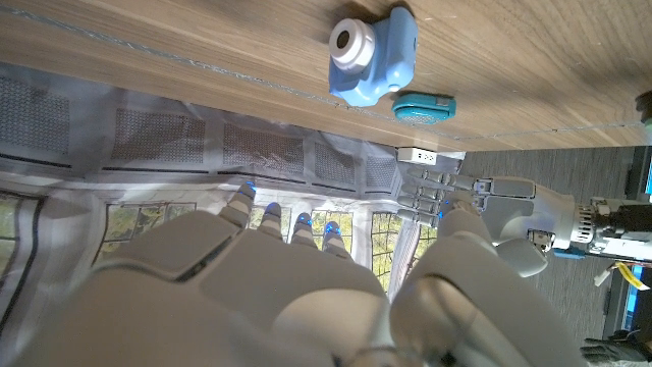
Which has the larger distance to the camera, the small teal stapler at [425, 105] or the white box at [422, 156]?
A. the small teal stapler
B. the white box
B.
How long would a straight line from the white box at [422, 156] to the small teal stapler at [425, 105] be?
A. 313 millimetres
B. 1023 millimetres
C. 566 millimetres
C.
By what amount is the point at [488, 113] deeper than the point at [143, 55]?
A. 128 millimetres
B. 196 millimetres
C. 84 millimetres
C.
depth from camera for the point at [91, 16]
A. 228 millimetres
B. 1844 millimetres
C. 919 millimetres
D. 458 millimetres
A.
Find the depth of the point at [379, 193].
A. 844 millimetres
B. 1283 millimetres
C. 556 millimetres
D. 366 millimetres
A.
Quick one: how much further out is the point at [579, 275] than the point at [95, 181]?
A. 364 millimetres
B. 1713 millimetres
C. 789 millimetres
C.
